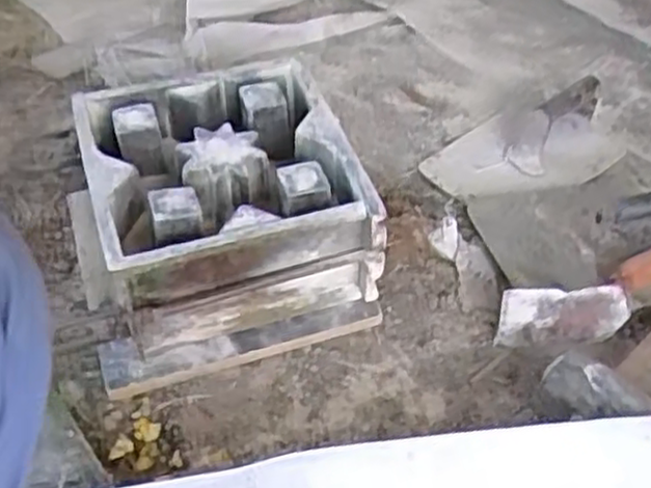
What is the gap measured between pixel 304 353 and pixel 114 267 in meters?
0.20

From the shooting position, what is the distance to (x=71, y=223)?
84.4 centimetres

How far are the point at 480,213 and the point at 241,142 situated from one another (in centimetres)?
27.0

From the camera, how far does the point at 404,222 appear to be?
2.696 ft

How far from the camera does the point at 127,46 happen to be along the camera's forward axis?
1026 millimetres

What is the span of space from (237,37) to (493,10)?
1.272ft

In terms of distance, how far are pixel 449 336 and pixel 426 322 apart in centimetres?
2.6

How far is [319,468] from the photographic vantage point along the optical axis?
0.61m

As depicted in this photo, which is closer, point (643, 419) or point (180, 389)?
point (643, 419)

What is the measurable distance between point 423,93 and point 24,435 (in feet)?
2.51

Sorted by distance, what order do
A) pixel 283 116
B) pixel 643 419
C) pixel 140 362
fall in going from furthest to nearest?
pixel 283 116, pixel 140 362, pixel 643 419

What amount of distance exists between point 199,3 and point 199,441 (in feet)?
1.97

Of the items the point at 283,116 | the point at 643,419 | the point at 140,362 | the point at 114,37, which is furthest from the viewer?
the point at 114,37

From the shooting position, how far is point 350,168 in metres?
0.72

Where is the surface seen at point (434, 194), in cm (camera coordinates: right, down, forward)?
(11.8, -5.3, 87.2)

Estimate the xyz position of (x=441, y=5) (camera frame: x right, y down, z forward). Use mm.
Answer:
(169, -346, 1171)

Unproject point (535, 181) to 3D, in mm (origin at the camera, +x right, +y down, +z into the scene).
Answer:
(235, -70, 902)

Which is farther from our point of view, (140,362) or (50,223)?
(50,223)

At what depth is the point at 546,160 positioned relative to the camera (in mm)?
923

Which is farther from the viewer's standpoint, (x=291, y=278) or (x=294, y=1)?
(x=294, y=1)

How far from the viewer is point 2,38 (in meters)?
1.03

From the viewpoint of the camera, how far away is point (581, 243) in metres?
0.82

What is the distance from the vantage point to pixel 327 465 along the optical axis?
2.023 ft
